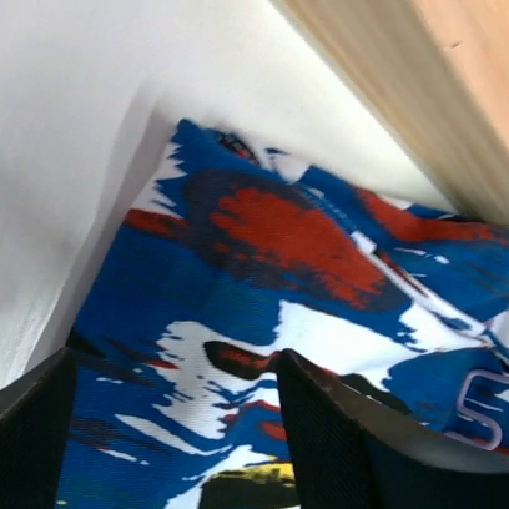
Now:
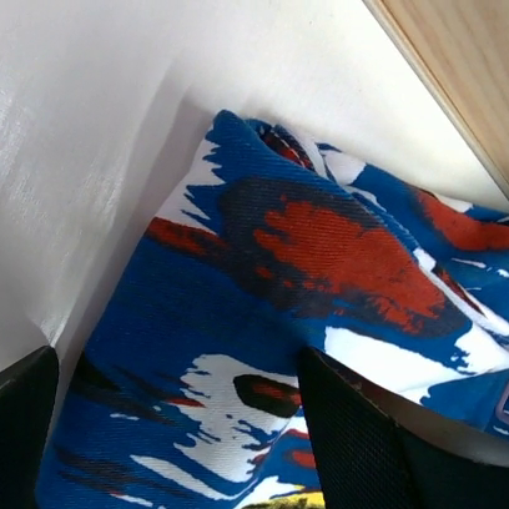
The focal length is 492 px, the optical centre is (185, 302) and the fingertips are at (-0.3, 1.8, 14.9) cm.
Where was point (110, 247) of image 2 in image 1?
[95, 235]
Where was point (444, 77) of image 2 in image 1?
[376, 96]
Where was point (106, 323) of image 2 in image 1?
[92, 299]
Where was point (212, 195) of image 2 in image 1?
[176, 185]
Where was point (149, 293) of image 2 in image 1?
[127, 271]
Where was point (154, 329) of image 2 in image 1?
[133, 301]
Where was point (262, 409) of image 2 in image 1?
[230, 373]
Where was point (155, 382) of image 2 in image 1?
[135, 346]
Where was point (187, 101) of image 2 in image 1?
[156, 114]
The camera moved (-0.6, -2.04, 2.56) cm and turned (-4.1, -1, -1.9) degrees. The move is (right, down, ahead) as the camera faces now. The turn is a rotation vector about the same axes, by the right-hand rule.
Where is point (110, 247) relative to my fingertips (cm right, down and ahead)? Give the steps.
Match in image 1: (95, 235)
Lens distortion: small
With the camera's turn undone = (95, 235) rotated by (4.1, 1, 1.9) degrees = (106, 196)
Shift in y = 196 - 247 = -51 px
Pixels from centre = 196 - 302 = -106 px
Depth = (focal length * move down - pixels from centre * move ahead) / shift = (492 * (-2.04) - (-106) * 2.56) / (-51) = (-1003.68 - (-271.36)) / (-51) = -732.32 / (-51) = 14.4 cm
Right of the camera = (x - centre x) * depth / focal length = (110 - 185) * 14.4 / 492 = -2.2 cm
Down from the camera = (y - centre y) * depth / focal length = (247 - 302) * 14.4 / 492 = -1.6 cm
Offset = (right, down, depth) - fingertips = (-2.2, -1.6, 14.4) - (-0.3, 1.8, 14.9) = (-1.9, -3.4, -0.5) cm
Between the fingers? no
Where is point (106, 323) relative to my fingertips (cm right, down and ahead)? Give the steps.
Match in image 1: (92, 299)
Lens distortion: small
With the camera's turn undone = (92, 299) rotated by (4.1, 1, 1.9) degrees = (101, 261)
Shift in y = 261 - 323 = -62 px
Pixels from centre = 261 - 302 = -41 px
Depth = (focal length * move down - pixels from centre * move ahead) / shift = (492 * (-2.04) - (-41) * 2.56) / (-62) = (-1003.68 - (-104.96)) / (-62) = -898.72 / (-62) = 14.5 cm
Right of the camera = (x - centre x) * depth / focal length = (106 - 185) * 14.5 / 492 = -2.3 cm
Down from the camera = (y - centre y) * depth / focal length = (323 - 302) * 14.5 / 492 = 0.6 cm
Offset = (right, down, depth) - fingertips = (-2.3, 0.6, 14.5) - (-0.3, 1.8, 14.9) = (-2.0, -1.2, -0.4) cm
Between the fingers? maybe
